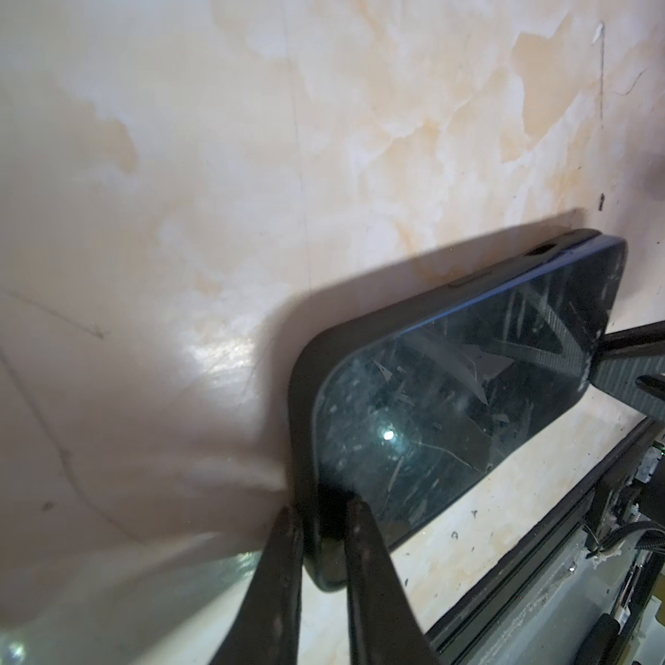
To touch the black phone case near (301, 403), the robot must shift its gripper 0 centimeters left, 4 centimeters up and 0 centimeters forward.
